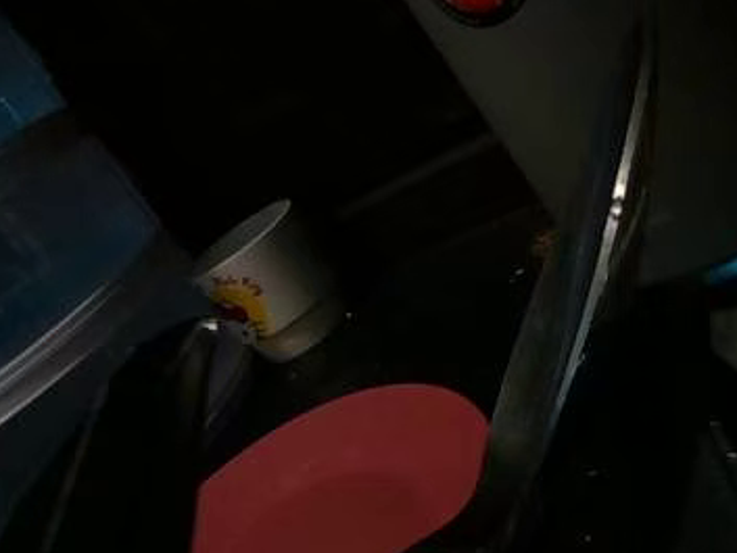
Give me the range from the camera to point (401,391). (in cm)
Answer:
It's roughly 37.9 cm from the lens.
the depth at point (55,218) in cm?
Answer:
Roughly 49.9 cm.
How far away does point (3,167) sit from the point where this was shot in cm?
Answer:
I'd say 47.2 cm.
I need the depth offset of point (209,263) relative to point (558,142), please. (in cm)
Answer:
By about 20.5 cm.
Work out how far point (92,188) is from the camera's viewpoint. (in cm)
Answer:
I'd say 51.9 cm.
Tell me how far into the scene point (470,63) sits, measured from the camera. (in cm)
Answer:
That's 34.2 cm.
In the actual world, point (558,142) is how far from point (3,167) in cm?
Answer:
The distance is about 31.5 cm.
